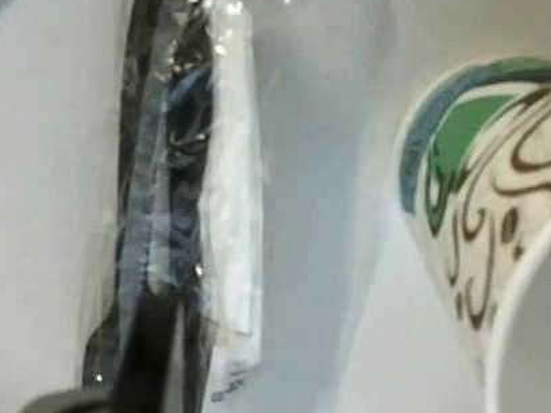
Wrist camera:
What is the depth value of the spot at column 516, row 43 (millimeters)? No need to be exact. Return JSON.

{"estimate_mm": 276}

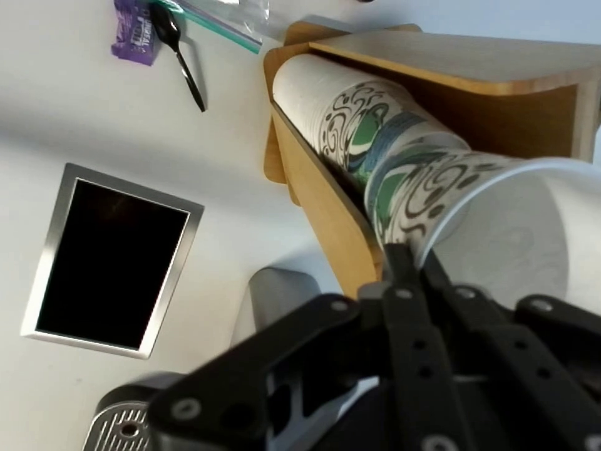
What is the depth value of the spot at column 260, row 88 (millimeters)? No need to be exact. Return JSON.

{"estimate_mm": 630}

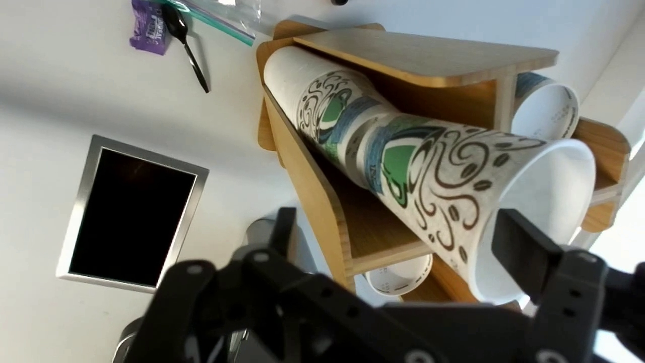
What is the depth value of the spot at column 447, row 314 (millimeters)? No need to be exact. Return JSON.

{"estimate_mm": 93}

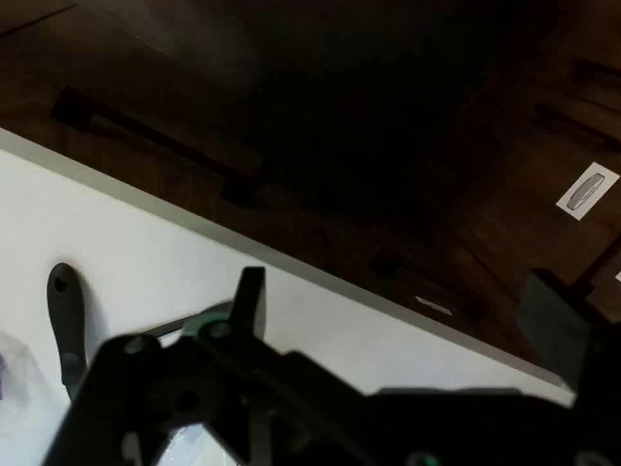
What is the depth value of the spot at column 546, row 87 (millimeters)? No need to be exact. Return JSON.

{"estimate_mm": 1031}

